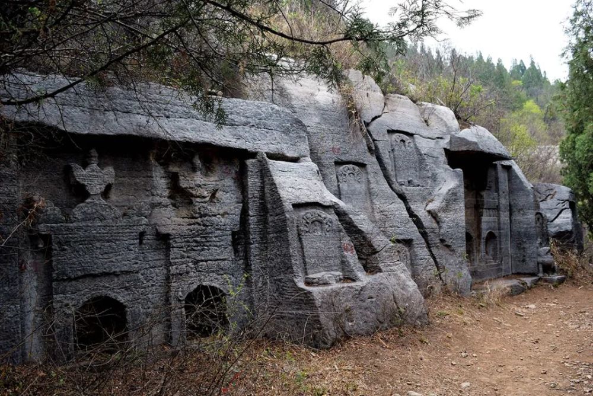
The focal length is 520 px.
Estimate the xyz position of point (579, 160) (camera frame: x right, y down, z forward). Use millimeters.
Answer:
(6896, -903, 12570)

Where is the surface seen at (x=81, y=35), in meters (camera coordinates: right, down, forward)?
(-1.74, -1.31, 4.17)

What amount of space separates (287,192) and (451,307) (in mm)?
3491

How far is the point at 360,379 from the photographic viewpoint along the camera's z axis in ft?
17.2

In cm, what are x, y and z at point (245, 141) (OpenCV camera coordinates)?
(-67, -74, 671)

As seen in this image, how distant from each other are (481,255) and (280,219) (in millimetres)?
6129

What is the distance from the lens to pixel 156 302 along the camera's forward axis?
5910 millimetres

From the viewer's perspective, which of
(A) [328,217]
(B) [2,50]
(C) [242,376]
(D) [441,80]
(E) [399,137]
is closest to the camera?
(B) [2,50]

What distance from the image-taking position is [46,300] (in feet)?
17.4

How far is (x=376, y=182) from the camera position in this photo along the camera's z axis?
8.69 metres

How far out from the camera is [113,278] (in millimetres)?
5660

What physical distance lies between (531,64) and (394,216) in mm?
61039

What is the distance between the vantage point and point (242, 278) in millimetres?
6543

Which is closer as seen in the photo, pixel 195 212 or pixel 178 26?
pixel 178 26

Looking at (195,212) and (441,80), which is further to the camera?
(441,80)

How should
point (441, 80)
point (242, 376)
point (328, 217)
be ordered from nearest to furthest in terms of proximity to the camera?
point (242, 376) < point (328, 217) < point (441, 80)

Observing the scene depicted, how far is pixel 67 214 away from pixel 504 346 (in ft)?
18.8

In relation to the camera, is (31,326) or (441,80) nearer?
(31,326)

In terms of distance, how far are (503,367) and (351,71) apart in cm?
551

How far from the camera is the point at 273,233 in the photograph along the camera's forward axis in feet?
21.6

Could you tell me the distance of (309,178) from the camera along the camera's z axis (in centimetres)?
708

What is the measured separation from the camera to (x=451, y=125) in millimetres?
10398

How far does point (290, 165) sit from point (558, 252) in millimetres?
8229
